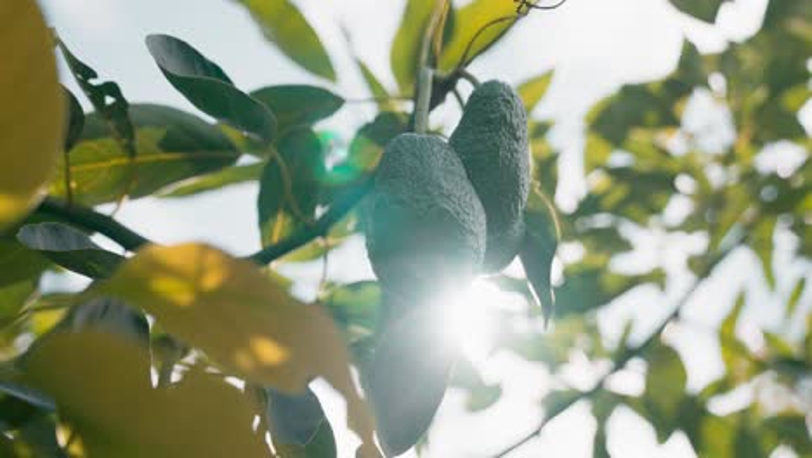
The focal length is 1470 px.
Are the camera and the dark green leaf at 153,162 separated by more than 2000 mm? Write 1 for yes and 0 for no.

0

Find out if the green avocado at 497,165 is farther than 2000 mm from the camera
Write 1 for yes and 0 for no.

0

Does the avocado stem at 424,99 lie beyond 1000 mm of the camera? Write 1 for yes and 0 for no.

0

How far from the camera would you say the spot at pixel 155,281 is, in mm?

491 mm

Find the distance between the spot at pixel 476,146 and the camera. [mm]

805 mm

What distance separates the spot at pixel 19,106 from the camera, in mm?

462 mm

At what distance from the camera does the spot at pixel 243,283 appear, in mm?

483 mm

